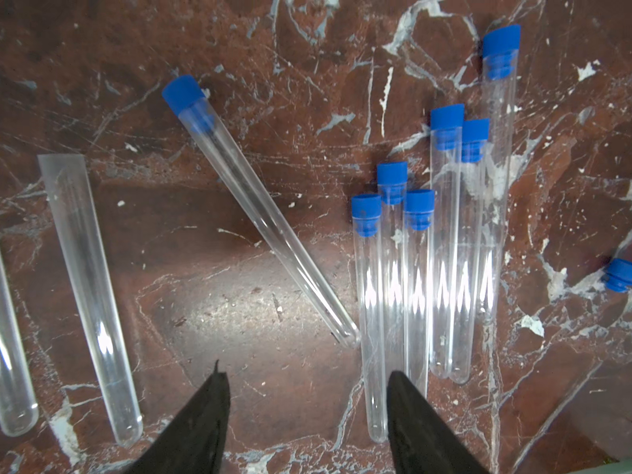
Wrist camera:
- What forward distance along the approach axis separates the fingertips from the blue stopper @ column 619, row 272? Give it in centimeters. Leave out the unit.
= 9.3
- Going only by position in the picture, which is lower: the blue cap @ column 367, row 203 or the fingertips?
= The fingertips
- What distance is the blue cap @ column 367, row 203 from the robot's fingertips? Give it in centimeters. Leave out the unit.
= 8.4
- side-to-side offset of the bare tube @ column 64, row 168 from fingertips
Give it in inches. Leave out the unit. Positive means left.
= 4.3
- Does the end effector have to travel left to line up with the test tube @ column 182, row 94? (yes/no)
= Yes
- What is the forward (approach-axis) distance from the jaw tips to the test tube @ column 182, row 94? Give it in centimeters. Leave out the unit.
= 6.3
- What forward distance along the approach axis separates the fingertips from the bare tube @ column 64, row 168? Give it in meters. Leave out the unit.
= 0.057
